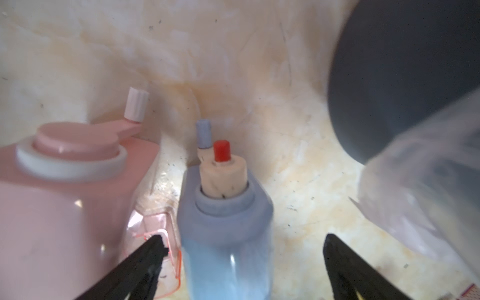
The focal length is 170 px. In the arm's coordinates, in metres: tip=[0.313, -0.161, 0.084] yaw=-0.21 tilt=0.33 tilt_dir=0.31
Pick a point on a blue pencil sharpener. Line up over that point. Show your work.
Blue pencil sharpener: pixel (223, 234)
Spot straight below the gripper: (242, 243)
Error right in the image ≈ -0.012 m
Error up in the image ≈ 0.018 m
Image right, in the arm's axes = (cos(yaw), sin(yaw)) = (cos(-0.21), sin(-0.21)) = (0.978, -0.208)
Image up, in the arm's axes = (-sin(yaw), cos(yaw)) = (0.208, 0.978)
Move = error right × image right + error up × image up = -0.012 × (0.978, -0.208) + 0.018 × (0.208, 0.978) = (-0.008, 0.020) m
New position = tip + move = (0.313, -0.161) + (-0.008, 0.020) = (0.305, -0.141) m
Length of the move = √((-0.008)² + 0.020²) = 0.022 m
Already lined up (within 0.02 m)? 0.022 ≥ 0.02, so no
